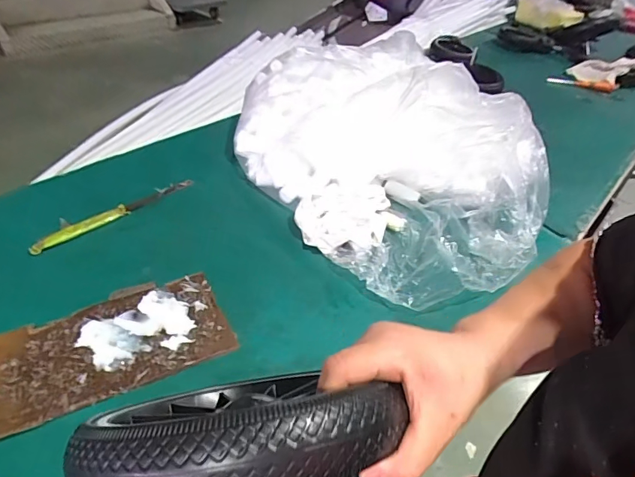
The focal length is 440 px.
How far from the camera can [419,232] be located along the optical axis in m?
0.798

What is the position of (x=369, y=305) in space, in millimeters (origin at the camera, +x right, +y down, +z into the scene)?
(80, 103, 668)

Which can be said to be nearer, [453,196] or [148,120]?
[453,196]

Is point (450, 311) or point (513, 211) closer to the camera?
point (450, 311)

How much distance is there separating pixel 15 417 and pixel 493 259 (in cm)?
70.3

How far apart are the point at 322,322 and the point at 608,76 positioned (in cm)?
131.6

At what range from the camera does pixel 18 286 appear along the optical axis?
63.1cm

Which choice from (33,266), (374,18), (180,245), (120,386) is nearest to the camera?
(120,386)

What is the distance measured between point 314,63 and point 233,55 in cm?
90.6

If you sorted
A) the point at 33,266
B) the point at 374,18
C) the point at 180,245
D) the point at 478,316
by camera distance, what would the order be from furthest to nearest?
the point at 374,18
the point at 180,245
the point at 33,266
the point at 478,316

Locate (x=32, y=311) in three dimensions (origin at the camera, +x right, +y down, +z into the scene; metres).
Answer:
(-0.408, 0.105, 0.625)

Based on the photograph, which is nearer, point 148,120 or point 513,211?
point 513,211

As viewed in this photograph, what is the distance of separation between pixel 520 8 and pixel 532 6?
0.043 metres

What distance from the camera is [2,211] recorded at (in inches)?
27.44

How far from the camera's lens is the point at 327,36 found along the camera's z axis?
5.942 feet

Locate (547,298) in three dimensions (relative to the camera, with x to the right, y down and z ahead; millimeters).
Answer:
(181, 48, 345)

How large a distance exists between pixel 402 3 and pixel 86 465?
1.979 m

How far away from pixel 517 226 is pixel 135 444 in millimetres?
724

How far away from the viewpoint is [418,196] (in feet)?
2.751

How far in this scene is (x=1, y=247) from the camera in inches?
25.42

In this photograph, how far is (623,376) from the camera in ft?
0.661

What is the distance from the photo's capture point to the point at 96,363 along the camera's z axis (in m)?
0.545

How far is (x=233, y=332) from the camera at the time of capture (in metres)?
0.611
